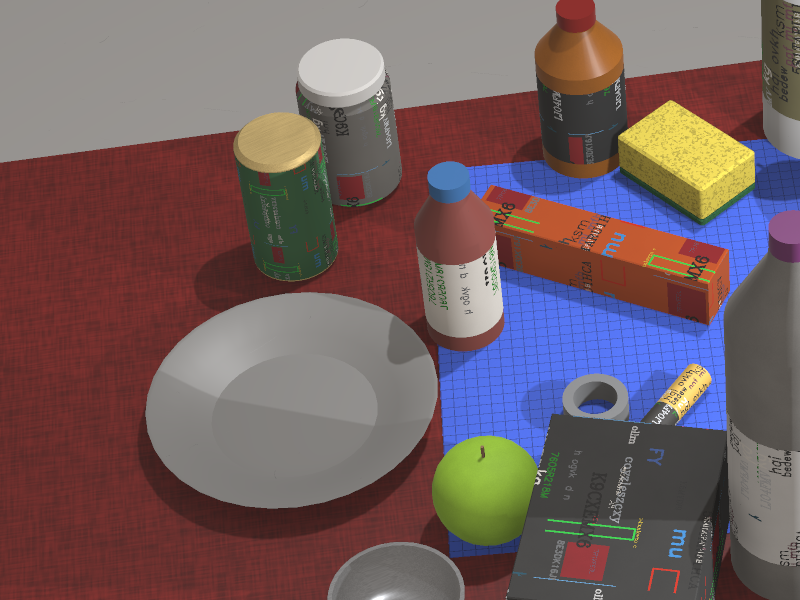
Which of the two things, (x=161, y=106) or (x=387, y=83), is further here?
(x=161, y=106)

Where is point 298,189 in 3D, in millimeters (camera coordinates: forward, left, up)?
(2174, 76, 82)

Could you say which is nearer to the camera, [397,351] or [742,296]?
[742,296]

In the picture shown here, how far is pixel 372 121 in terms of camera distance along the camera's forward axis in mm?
2234

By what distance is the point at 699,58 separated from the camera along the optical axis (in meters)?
3.762

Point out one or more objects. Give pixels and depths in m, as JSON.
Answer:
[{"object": "can", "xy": [286, 196], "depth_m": 2.175}, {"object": "plate", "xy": [291, 400], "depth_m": 2.150}]

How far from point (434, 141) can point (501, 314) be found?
0.223 metres

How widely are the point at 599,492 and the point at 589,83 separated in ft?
1.316

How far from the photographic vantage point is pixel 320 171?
2.184m

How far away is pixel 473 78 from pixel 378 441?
1.720m

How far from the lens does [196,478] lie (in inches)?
82.01

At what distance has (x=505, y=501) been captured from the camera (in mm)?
1990

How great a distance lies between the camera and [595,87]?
7.307 feet

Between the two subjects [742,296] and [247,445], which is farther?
[247,445]

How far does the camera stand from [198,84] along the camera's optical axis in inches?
150.59

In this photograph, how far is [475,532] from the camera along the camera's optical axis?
2.001 metres

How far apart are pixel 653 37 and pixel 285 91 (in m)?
0.484

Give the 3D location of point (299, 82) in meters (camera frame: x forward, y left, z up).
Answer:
(2.228, 0.077, 0.166)
